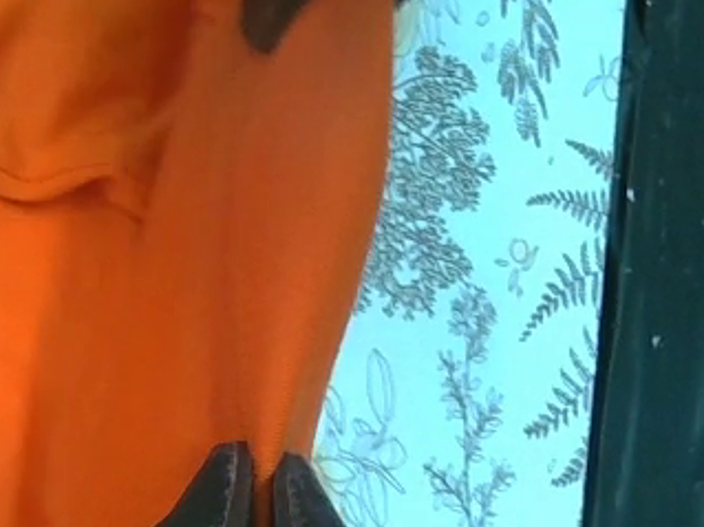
I'd like the distance from the camera to the surface at 669,241.
12.5 inches.

At what distance from the camera does the surface at 413,446 appear?
9.6 inches.

When you look at this picture and think about how far things are from the camera, which would you say is nearer, the surface at 358,73 or the surface at 45,157?
The surface at 358,73.

Estimate the camera's range to the surface at 175,270.
6.8 inches.

Tell me how far into the scene the surface at 107,389 sits, measured from the camera.
7.0 inches.

What distance is there between the surface at 14,384 and the surface at 413,446?
4.5 inches.

Estimate how far from the lens the surface at 14,384 is.
7.1 inches.

